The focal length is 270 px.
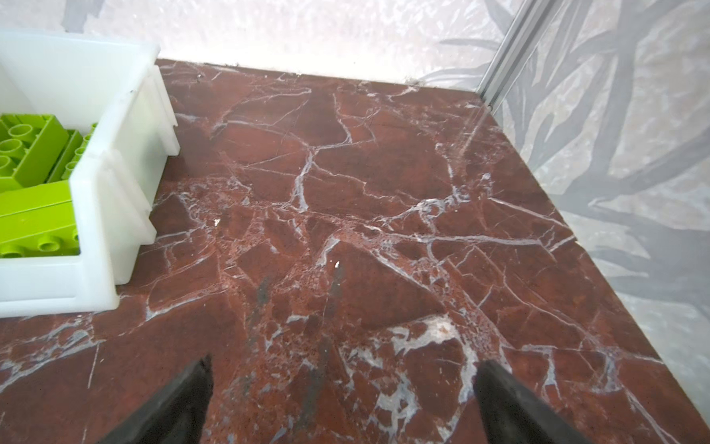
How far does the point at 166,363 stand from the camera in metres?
0.153

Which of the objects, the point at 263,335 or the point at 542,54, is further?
the point at 542,54

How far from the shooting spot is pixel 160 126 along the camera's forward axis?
0.671 feet

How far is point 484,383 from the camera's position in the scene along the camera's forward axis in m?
0.092

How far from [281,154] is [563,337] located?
0.280 metres

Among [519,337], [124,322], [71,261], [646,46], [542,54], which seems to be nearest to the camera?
[71,261]

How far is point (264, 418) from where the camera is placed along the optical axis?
149 millimetres

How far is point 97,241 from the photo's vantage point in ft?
0.427

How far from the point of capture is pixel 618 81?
12.16 inches

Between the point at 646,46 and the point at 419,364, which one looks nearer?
the point at 419,364

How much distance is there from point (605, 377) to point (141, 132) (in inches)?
14.41

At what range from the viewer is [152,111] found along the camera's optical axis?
191 millimetres

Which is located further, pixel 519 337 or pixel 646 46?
pixel 646 46

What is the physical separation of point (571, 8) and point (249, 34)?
1.374 ft

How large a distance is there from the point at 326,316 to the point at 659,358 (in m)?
0.259

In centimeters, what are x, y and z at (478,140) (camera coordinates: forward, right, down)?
(35.2, 15.6, -9.7)

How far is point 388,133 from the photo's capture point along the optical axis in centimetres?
32.4

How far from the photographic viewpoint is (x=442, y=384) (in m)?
0.179

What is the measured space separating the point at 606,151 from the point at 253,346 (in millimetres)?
407

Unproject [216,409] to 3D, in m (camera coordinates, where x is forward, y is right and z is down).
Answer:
(0.146, -0.077, 0.097)

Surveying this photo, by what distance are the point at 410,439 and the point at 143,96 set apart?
266 mm

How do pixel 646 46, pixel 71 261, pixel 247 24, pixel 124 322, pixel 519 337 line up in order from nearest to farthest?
pixel 71 261 → pixel 124 322 → pixel 519 337 → pixel 646 46 → pixel 247 24

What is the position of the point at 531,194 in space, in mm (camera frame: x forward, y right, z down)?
(308, 192, -28)
